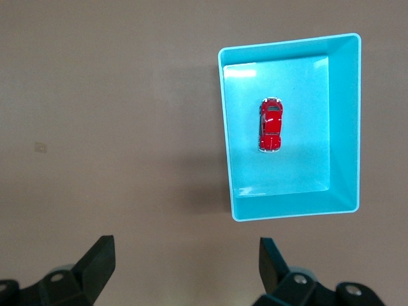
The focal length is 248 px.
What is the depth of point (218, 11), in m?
0.50
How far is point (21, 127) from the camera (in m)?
0.56
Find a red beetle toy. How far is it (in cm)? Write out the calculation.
Position in the image: (270, 124)
Opposite edges: (270, 151), (271, 97)
Apparent span = √((271 − 270)² + (151 − 97)²) = 54 px
True span ≈ 11.3 cm
Distance from the camera = focal length × true span ÷ apparent span = 248 × 11.3 ÷ 54 = 51.9 cm
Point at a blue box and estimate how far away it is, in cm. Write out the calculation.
Position in the image: (290, 208)
Opposite edges: (288, 41), (303, 216)
Apparent span = √((303 − 288)² + (216 − 41)²) = 176 px
True span ≈ 32.0 cm
Distance from the camera = focal length × true span ÷ apparent span = 248 × 32.0 ÷ 176 = 45.1 cm
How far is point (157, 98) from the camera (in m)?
0.54
